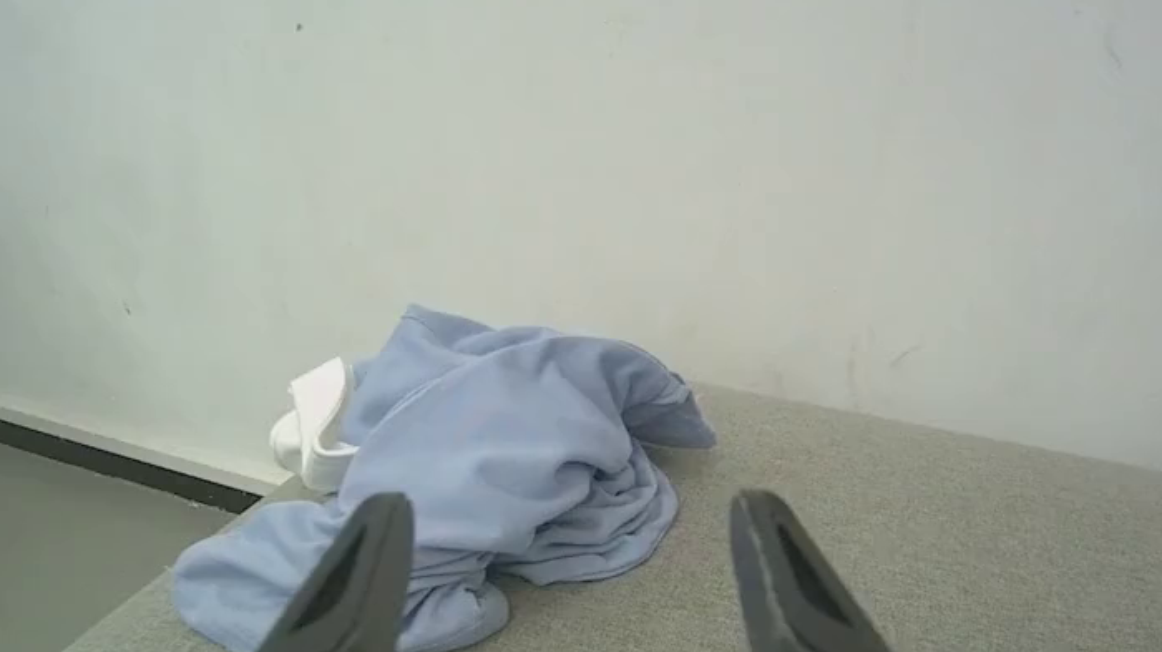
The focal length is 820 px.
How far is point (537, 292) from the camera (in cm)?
75.2
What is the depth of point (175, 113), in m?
0.816
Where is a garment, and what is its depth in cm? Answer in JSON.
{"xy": [508, 476], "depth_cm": 32.2}
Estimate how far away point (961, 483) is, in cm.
43.4
